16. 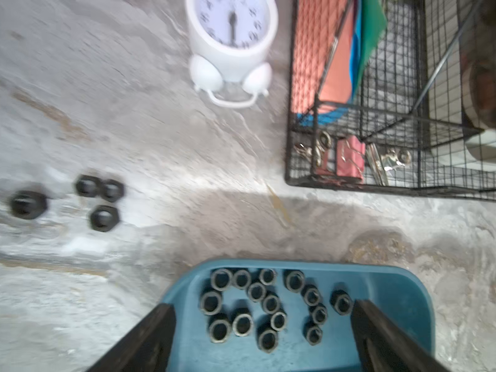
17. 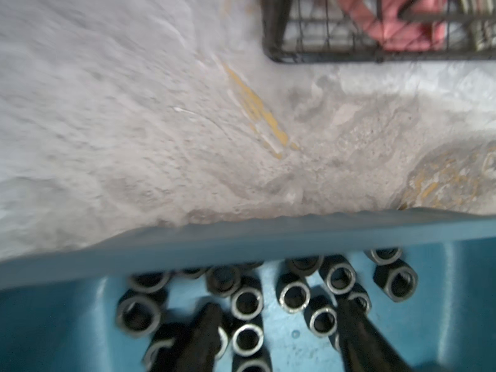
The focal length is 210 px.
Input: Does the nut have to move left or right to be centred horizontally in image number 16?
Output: right
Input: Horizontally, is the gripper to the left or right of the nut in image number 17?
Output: left
